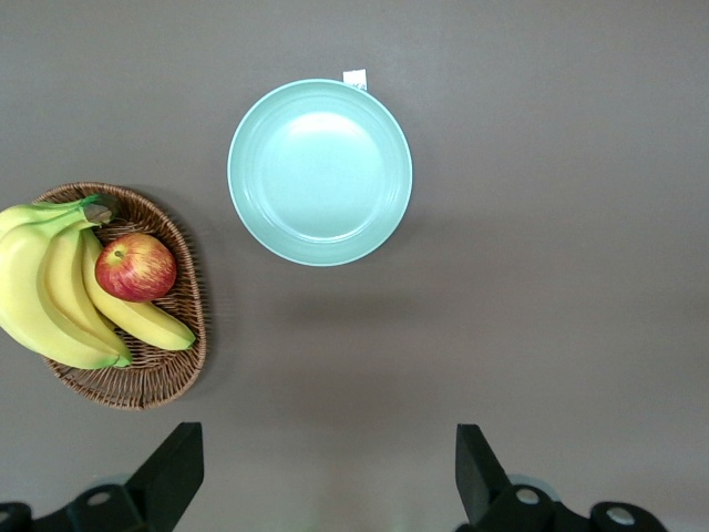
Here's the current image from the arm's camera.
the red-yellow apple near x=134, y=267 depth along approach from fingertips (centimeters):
29
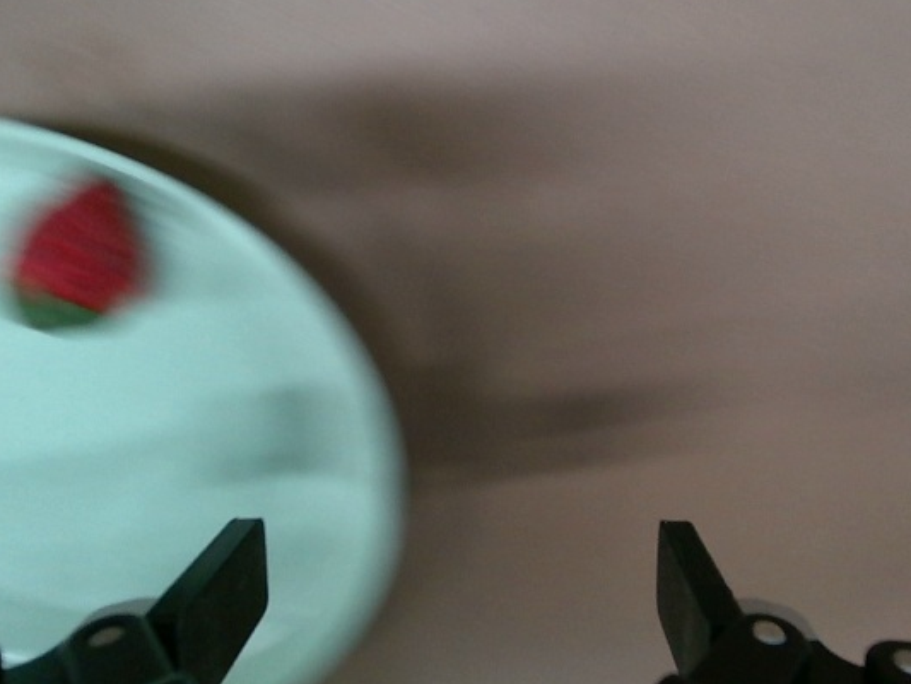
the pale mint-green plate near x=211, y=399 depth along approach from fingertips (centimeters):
3
